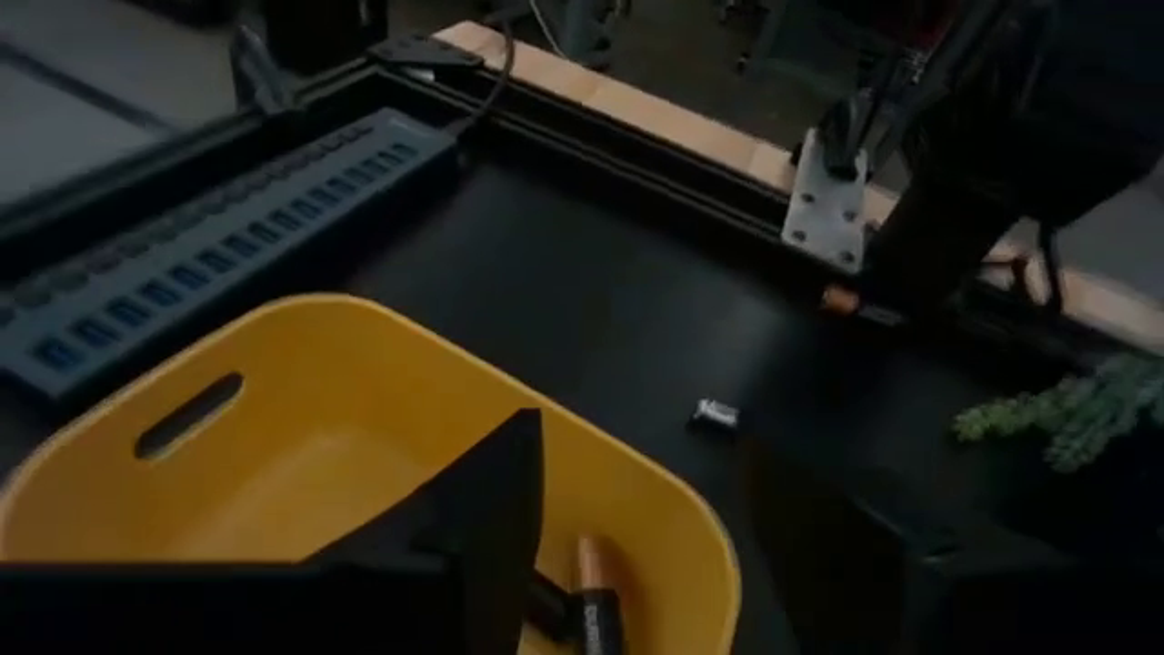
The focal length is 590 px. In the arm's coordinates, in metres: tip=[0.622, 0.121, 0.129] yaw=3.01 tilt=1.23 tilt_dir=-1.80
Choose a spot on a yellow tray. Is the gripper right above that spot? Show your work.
Yellow tray: pixel (346, 437)
Where the gripper would land: below the image
Error right in the image ≈ -0.071 m
Error up in the image ≈ 0.061 m
Image right, in the arm's axes = (cos(yaw), sin(yaw)) = (cos(3.01), sin(3.01)) = (-0.991, 0.131)
Image up, in the arm's axes = (-sin(yaw), cos(yaw)) = (-0.131, -0.991)
Move = error right · image right + error up · image up = -0.071 · (-0.991, 0.131) + 0.061 · (-0.131, -0.991) = (0.062, -0.070) m
Target = tip + move = (0.622, 0.121) + (0.062, -0.070) = (0.684, 0.051) m
Length of the move = √(0.062² + (-0.070)²) = 0.094 m
Lined up (within 0.02 m)? 0.094 ≥ 0.02, so no
